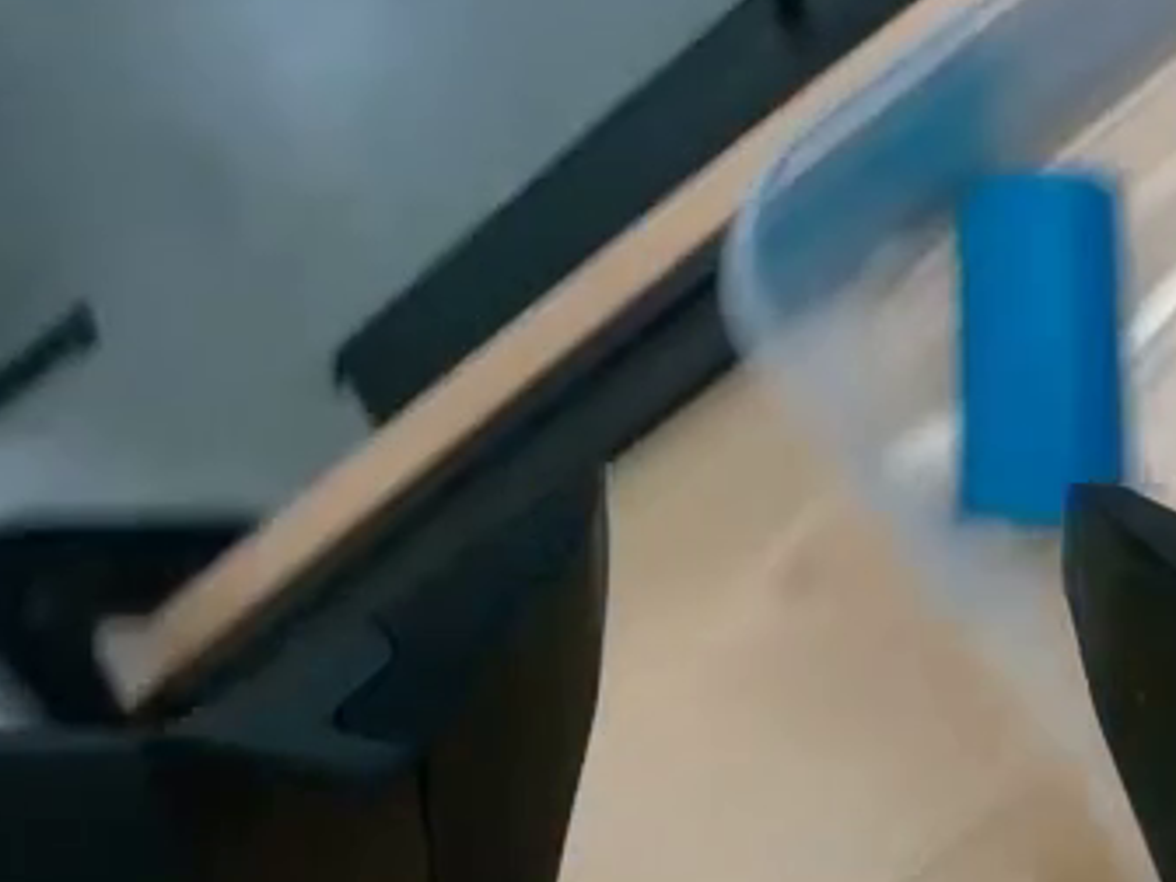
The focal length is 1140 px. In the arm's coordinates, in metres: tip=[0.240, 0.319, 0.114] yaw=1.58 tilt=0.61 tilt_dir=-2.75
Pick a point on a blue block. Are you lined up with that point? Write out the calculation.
Blue block: at (1037, 344)
Where the gripper would land, going straight down: (917, 561)
Gap right in the picture ~ 0.024 m
Gap up in the picture ~ 0.035 m
Picture right, in the arm's axes = (cos(yaw), sin(yaw)) = (cos(1.58), sin(1.58)) = (-0.009, 1.000)
Picture up, in the arm's axes = (-sin(yaw), cos(yaw)) = (-1.000, -0.009)
Move = gap right * picture right + gap up * picture up = 0.024 * (-0.009, 1.000) + 0.035 * (-1.000, -0.009) = (-0.035, 0.024) m
Goal = tip + move = (0.240, 0.319) + (-0.035, 0.024) = (0.205, 0.343) m
Distance to move = sqrt((-0.035)**2 + 0.024**2) = 0.042 m
Lined up (within 0.02 m)? 0.042 >= 0.02, so no
